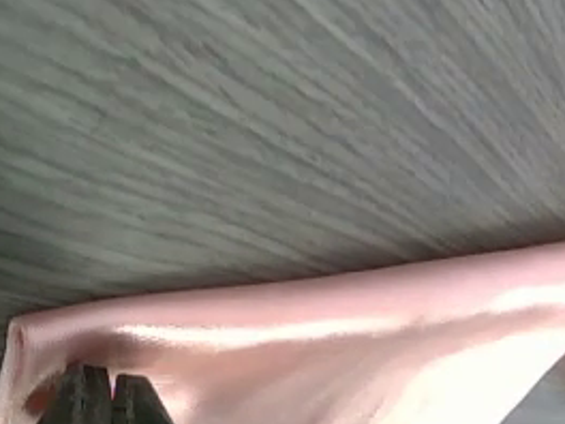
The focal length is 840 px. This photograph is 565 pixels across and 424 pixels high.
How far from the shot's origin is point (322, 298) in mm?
184

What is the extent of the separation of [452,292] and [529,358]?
77 millimetres

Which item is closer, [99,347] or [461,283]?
[99,347]

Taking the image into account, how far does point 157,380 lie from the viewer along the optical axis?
0.158 metres

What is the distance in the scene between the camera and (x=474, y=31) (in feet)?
0.546

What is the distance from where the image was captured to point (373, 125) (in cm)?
16.3

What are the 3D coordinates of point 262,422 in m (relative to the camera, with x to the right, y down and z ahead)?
(-0.005, 0.051, 0.203)

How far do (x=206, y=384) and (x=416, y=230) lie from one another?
64 millimetres

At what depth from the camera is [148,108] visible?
0.120 meters

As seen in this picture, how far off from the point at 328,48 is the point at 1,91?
5.8 cm

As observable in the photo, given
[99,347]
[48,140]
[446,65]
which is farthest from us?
[446,65]

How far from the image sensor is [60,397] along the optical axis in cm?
11.9

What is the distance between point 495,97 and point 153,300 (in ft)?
0.287

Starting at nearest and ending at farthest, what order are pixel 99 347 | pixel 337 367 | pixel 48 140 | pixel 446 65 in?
1. pixel 48 140
2. pixel 99 347
3. pixel 446 65
4. pixel 337 367

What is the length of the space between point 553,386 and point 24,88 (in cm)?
35.5

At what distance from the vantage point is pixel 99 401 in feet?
0.392

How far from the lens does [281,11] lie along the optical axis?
0.127m

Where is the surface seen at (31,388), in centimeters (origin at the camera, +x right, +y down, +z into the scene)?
(-4.2, 2.9, 13.4)

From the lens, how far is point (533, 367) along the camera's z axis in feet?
0.964

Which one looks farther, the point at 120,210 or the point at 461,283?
the point at 461,283

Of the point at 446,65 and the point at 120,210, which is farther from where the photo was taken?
the point at 446,65

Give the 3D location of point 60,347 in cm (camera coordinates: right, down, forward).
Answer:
(-3.6, 2.2, 13.3)

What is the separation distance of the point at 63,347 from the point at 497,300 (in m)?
0.139
